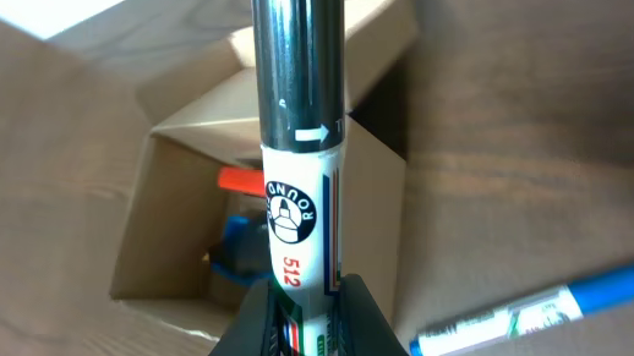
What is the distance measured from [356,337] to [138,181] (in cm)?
29.7

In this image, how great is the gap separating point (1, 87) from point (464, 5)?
900 mm

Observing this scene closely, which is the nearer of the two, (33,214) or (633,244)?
(633,244)

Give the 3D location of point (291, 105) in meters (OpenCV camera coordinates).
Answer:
(-0.004, -0.011, 0.061)

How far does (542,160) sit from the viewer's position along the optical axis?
25.5cm

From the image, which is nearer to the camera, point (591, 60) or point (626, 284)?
point (626, 284)

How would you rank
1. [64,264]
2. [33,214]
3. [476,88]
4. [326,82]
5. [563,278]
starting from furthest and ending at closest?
[33,214] > [64,264] > [476,88] > [563,278] > [326,82]

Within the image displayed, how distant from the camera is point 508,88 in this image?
27.8 cm

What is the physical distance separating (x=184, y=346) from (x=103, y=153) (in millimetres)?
323

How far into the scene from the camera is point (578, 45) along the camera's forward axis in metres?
0.259

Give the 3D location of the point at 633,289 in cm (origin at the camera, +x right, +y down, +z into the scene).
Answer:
(16.3, 5.7, 20.6)

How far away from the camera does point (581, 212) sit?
23.7 centimetres

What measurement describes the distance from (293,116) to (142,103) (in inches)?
12.17

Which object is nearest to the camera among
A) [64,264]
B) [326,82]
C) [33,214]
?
[326,82]

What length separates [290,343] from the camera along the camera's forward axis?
0.219 ft

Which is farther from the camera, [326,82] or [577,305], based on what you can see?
[577,305]

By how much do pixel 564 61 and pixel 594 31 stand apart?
0.085ft

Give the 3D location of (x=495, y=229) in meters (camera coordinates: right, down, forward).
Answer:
(0.116, 0.033, 0.261)

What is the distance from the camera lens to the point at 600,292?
0.696 feet

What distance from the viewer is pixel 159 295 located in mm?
339

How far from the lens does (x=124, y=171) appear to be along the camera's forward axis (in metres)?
0.523

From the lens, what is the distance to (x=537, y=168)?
255 mm

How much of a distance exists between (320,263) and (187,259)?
12.53 inches
